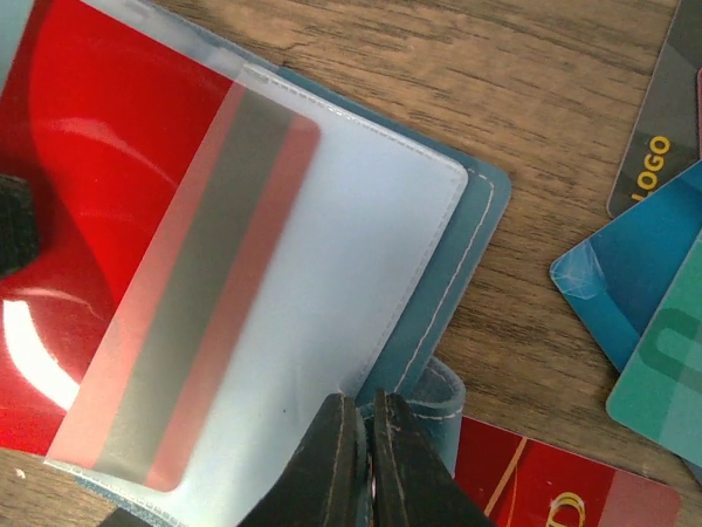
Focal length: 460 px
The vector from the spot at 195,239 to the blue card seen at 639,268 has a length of ninety-five millimetres.
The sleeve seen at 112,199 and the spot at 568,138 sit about ninety-eight millimetres from each other.
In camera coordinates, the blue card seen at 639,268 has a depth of ninety-eight millimetres.
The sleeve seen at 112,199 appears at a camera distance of ninety-one millimetres.
